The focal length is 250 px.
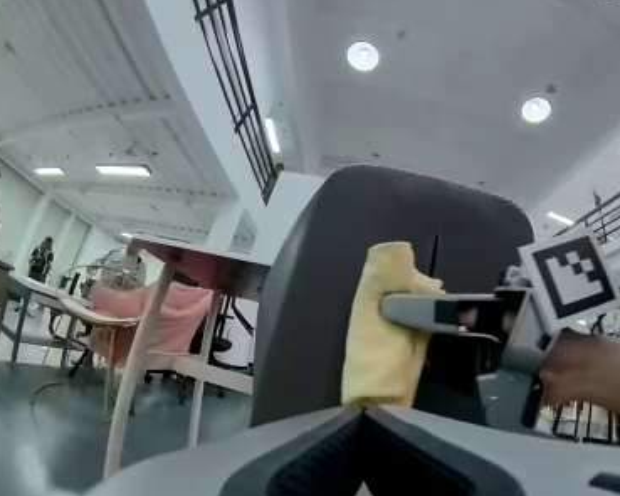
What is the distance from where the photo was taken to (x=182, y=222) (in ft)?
18.324

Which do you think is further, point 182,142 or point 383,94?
point 383,94

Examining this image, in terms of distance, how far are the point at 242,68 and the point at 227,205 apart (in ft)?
6.067

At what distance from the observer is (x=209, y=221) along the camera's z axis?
5.048 meters

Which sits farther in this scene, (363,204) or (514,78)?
(514,78)

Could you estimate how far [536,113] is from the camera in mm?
3057

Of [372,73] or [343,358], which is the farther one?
[372,73]

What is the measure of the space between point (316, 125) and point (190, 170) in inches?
148.86

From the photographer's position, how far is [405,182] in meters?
0.312

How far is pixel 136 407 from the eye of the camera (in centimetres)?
129.5

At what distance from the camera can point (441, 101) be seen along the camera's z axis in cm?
461.8

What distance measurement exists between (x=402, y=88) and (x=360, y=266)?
5841 mm

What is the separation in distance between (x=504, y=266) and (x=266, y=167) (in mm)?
4855

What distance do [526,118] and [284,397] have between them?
5321 mm

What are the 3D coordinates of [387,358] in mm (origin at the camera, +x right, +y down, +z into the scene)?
(63, 94, 194)

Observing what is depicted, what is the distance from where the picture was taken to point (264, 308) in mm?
352

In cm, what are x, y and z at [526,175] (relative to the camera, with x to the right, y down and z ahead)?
(543.5, -210.8, 508.3)

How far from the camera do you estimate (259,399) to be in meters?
0.274

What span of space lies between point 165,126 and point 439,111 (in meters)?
5.107

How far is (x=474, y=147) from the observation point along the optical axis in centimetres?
521.4

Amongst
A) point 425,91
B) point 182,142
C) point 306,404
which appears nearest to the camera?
point 306,404

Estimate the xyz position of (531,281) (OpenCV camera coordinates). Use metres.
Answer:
(0.146, 0.018, 0.128)

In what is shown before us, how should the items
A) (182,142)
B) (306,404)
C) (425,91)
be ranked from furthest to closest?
(425,91), (182,142), (306,404)
